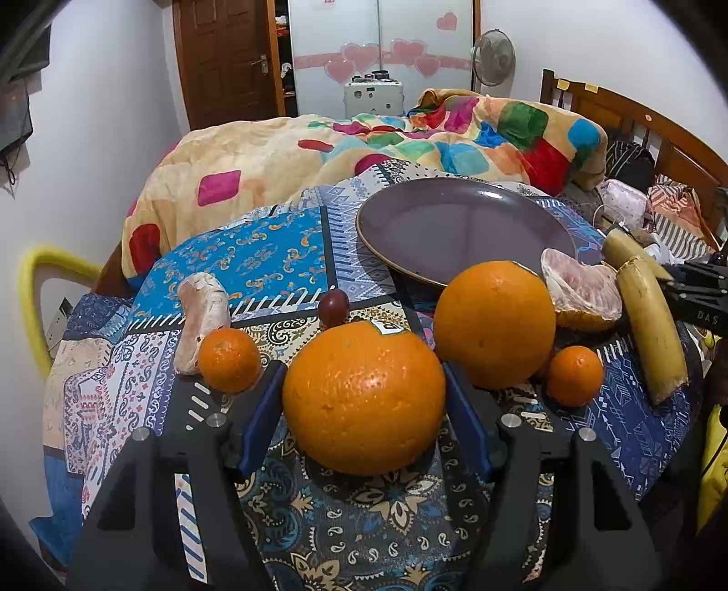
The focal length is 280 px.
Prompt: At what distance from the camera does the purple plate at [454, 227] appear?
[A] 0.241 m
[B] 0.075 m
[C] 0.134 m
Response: [A] 0.241 m

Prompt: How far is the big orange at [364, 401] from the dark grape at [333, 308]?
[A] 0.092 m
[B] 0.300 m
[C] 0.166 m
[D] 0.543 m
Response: [A] 0.092 m

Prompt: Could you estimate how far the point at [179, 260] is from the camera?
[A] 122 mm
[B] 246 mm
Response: [B] 246 mm

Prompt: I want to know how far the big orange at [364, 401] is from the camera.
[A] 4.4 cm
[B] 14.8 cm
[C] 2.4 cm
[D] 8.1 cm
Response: [D] 8.1 cm

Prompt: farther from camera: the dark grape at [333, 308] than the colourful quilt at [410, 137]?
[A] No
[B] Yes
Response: [A] No

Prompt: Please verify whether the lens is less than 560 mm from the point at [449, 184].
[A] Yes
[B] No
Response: [A] Yes

